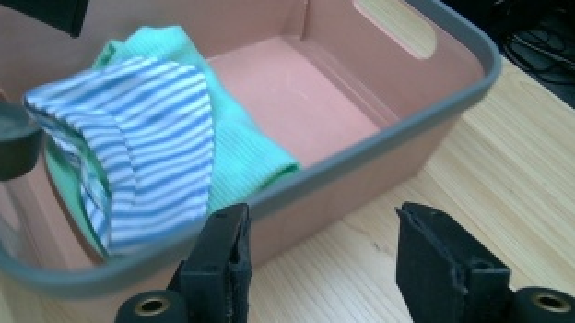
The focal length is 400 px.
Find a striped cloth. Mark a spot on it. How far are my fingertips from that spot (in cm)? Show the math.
Where the fingertips would meet: pixel (321, 237), depth ≈ 11.2 cm
Striped cloth: pixel (124, 119), depth ≈ 24.0 cm
Ahead = object depth - fingertip depth = 24.0 - 11.2 = 12.8 cm
Right of the fingertips ≈ -10.9 cm
Down from the fingertips ≈ -6.2 cm
Distance = sqrt(ahead^2 + right^2 + down^2) = sqrt(12.8^2 + (-10.9)^2 + (-6.2)^2) = 17.9 cm
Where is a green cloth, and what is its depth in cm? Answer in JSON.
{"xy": [251, 163], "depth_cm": 23.3}
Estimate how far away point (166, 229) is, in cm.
21.1
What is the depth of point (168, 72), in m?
0.248
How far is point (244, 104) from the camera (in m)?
0.301
